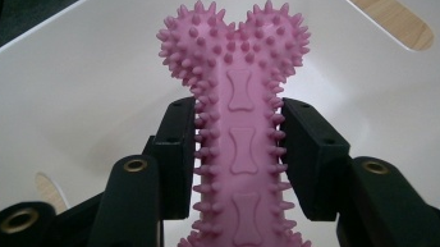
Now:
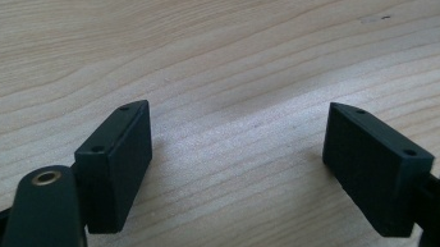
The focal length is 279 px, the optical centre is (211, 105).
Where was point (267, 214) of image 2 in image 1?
out of view
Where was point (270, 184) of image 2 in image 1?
out of view
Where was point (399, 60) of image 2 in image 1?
out of view
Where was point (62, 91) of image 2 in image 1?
out of view
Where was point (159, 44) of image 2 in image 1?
out of view
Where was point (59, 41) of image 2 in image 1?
out of view
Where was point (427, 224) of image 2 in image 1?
on the gripper
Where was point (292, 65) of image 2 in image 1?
out of view
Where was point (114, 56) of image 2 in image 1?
out of view
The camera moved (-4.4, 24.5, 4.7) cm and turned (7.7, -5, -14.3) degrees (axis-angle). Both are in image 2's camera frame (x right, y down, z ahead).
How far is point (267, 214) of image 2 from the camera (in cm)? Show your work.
Match in image 1: out of view, so can't triangulate
Depth ≈ 9.7 cm
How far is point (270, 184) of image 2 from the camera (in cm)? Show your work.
Match in image 1: out of view, so can't triangulate
Depth ≈ 10.2 cm
